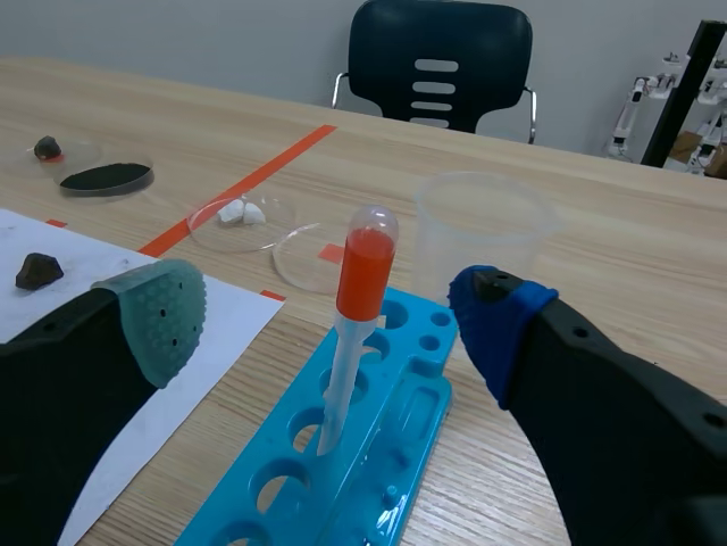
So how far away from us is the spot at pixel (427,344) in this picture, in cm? The camera is 19.4 cm from the spot at pixel (427,344).
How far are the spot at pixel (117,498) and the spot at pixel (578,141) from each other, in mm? Best guess: 1773 mm.
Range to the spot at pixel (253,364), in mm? Approximately 266 mm.
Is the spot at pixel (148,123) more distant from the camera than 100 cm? no
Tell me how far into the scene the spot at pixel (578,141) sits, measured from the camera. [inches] The depth is 64.0 in.
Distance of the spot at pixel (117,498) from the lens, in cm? About 20.1 cm.
